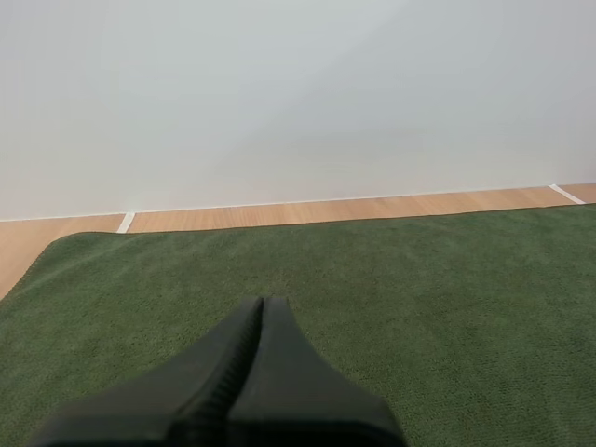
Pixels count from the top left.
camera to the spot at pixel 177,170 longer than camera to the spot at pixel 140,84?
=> Yes.
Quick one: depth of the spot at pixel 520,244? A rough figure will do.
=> The camera is 16 inches from the spot at pixel 520,244.
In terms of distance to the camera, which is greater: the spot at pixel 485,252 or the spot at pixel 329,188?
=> The spot at pixel 329,188 is further.
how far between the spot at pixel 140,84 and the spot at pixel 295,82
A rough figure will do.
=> Best guess: 7 inches.
